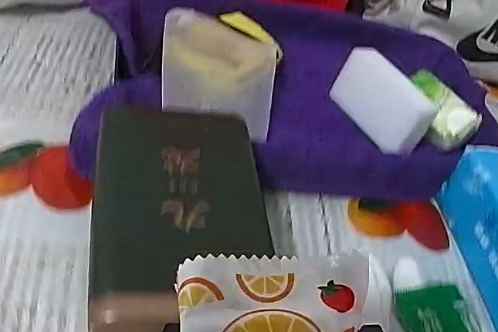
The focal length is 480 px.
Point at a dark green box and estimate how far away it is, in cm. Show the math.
Pixel: (172, 214)
Edge pixels: (90, 239), (273, 246)
Apparent span = sqrt((273 - 90)^2 + (246 - 239)^2) = 183 px
Real span: about 7.6 cm
Distance = focal length * real span / apparent span = 480 * 7.6 / 183 = 19.9 cm
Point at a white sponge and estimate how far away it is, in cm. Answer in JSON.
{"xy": [381, 98], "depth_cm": 35.1}
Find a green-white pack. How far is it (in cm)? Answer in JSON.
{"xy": [450, 113], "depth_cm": 38.7}
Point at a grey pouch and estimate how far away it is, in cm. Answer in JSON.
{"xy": [489, 5], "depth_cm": 45.6}
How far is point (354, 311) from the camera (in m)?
0.130
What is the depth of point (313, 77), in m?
0.406
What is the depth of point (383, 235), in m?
0.313
